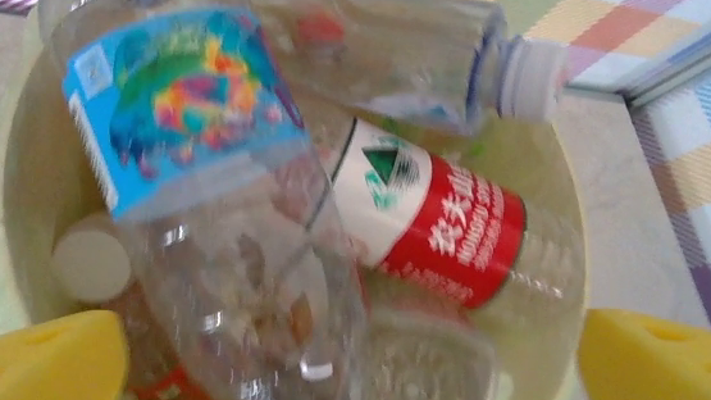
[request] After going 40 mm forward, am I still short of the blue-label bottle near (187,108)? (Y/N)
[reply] Y
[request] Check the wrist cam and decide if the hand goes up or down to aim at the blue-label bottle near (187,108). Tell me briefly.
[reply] Up from the camera's view.
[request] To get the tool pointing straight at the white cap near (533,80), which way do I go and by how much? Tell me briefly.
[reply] Correction is 69 mm right and 12 mm up.
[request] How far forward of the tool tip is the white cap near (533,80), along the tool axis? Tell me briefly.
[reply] About 111 mm.
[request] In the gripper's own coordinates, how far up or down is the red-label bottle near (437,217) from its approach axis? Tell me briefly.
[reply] It's 52 mm down.
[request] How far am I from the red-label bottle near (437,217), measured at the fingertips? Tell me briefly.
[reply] Around 133 mm, I'd say.
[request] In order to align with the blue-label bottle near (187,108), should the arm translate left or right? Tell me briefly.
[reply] Left, no doubt.
